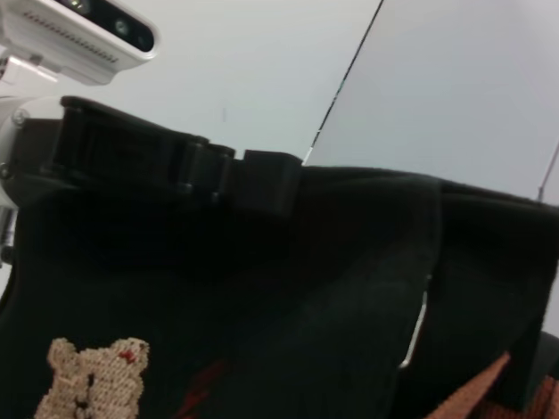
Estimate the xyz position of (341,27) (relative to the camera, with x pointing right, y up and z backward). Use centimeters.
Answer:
(10.8, 31.5, -93.6)

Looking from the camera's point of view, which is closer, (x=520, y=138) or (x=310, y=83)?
(x=520, y=138)

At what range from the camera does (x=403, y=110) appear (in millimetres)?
807

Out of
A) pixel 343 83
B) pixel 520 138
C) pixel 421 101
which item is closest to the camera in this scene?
pixel 520 138

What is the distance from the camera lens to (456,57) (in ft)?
2.558

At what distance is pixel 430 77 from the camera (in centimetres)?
80.0

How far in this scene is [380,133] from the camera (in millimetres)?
821

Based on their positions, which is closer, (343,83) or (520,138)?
(520,138)

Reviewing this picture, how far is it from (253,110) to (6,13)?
1.939 feet

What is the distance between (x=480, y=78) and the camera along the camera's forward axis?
2.399 feet

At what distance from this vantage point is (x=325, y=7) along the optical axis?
0.909 metres

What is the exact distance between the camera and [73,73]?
0.326m

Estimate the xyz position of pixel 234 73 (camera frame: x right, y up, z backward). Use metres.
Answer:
(-0.069, 0.207, -0.826)

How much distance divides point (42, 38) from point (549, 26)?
63.3cm

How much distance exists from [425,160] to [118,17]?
51.8 centimetres

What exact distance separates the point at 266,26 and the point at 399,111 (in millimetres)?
247

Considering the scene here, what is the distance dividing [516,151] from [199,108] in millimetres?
437

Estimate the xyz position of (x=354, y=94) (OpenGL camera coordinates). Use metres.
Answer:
(0.126, 0.193, -0.909)

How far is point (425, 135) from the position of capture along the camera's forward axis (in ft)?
2.475

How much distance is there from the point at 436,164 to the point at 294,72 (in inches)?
11.91

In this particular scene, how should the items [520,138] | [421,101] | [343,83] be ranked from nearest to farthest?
[520,138] < [421,101] < [343,83]

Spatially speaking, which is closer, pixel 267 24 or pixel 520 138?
pixel 520 138

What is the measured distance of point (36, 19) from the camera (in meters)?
0.282
